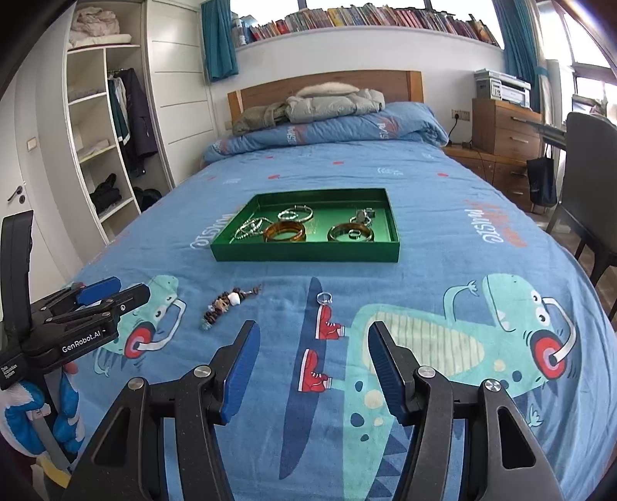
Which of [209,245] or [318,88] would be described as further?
[318,88]

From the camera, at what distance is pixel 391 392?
0.225 feet

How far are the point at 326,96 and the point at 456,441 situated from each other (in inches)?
64.85

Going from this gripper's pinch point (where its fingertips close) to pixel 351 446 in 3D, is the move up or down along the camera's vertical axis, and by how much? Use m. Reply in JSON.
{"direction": "down", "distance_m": 0.122}

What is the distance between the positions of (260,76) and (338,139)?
1047 mm

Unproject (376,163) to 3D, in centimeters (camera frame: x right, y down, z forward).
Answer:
(22.6, -36.2, 79.6)

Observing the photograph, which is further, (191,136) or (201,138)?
(201,138)

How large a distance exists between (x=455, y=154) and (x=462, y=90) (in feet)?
2.294

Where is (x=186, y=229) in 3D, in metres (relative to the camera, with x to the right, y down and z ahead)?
(-0.321, -0.086, 0.535)

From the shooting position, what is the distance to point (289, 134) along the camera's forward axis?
128.6cm

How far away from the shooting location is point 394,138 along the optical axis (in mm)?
1211

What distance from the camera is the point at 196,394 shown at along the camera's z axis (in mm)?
59

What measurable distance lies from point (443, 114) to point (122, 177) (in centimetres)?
237.7

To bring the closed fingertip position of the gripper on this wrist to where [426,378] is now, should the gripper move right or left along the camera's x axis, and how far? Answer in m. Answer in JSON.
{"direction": "right", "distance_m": 0.035}

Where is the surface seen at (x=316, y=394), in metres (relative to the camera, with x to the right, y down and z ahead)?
(0.002, 0.124, 0.201)

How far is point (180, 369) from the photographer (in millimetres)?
236

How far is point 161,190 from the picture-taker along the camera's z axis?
147.7 centimetres

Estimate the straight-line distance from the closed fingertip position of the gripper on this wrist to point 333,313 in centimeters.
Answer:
14.8

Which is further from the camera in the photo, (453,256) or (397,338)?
(453,256)

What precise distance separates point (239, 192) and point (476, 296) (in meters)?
0.671

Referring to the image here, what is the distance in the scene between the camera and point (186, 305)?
0.321m

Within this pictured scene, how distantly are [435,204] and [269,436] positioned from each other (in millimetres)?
527

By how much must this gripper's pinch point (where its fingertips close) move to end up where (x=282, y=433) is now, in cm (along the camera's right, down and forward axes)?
(-3.0, 11.9, 4.5)

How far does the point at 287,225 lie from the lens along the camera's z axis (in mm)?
443

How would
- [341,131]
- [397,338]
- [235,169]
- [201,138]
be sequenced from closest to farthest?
[397,338] < [235,169] < [341,131] < [201,138]

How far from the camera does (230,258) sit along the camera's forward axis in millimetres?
382

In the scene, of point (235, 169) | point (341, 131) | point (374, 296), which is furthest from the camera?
point (341, 131)
